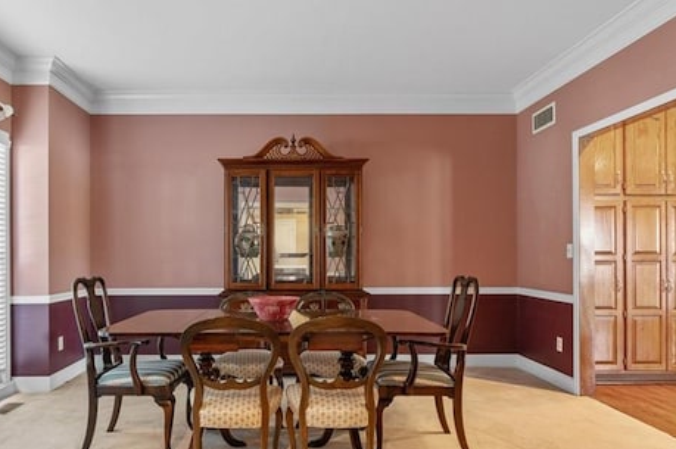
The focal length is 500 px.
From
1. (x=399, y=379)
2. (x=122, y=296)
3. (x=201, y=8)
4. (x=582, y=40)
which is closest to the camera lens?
(x=399, y=379)

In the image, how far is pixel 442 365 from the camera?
3.01m

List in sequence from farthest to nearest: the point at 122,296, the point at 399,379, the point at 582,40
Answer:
the point at 122,296 > the point at 582,40 > the point at 399,379

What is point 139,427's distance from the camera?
9.79ft

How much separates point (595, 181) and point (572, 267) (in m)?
0.80

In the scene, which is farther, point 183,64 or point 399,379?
point 183,64

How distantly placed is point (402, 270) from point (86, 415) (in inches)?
118

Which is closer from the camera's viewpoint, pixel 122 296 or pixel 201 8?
pixel 201 8

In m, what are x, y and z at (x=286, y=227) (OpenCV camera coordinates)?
(-0.46, 0.03, 4.37)

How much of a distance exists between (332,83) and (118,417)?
320cm

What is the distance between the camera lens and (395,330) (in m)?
2.53

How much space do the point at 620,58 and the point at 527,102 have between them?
4.07 ft

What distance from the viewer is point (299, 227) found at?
4384 millimetres

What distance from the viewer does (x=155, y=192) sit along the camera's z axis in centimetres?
473

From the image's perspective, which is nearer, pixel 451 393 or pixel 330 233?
pixel 451 393

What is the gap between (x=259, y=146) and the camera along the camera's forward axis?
4.83 meters

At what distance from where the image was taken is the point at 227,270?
429 cm

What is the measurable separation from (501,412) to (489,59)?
2.66 metres

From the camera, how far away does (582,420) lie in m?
3.42

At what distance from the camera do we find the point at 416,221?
4.94 meters

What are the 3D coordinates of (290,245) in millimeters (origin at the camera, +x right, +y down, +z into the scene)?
(-419, 183, 4368)

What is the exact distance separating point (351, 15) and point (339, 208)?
64.2 inches

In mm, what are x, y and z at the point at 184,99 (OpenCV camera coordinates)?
(-1463, -1184, 4750)
